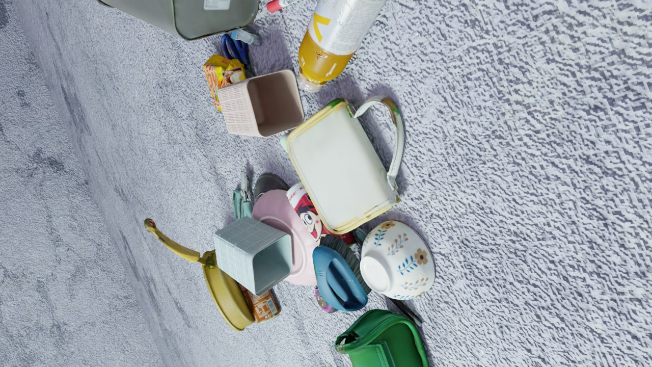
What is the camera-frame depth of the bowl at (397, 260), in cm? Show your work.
Opposite edges: (397, 221), (397, 300)
Actual size across the line of sight ≈ 10.9 cm
Size in the image = 300 − 221 = 79 px
Focal length ≈ 470 px
Distance from the camera = focal length × actual size / size in the image = 470 × 10.9 / 79 = 64.8 cm
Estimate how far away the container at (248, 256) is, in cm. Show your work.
Opposite edges: (215, 255), (292, 255)
Actual size across the line of sight ≈ 13.2 cm
Size in the image = 292 − 215 = 77 px
Distance from the camera = focal length × actual size / size in the image = 470 × 13.2 / 77 = 80.6 cm
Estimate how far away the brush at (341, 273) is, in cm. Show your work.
Opposite edges: (322, 236), (353, 311)
Actual size across the line of sight ≈ 11.8 cm
Size in the image = √((353 − 322)² + (311 − 236)²) = 81 px
Distance from the camera = focal length × actual size / size in the image = 470 × 11.8 / 81 = 68.5 cm
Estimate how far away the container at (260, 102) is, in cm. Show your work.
Opposite edges: (223, 116), (300, 97)
Actual size across the line of sight ≈ 12.7 cm
Size in the image = √((300 − 223)² + (116 − 97)²) = 79 px
Distance from the camera = focal length × actual size / size in the image = 470 × 12.7 / 79 = 75.6 cm
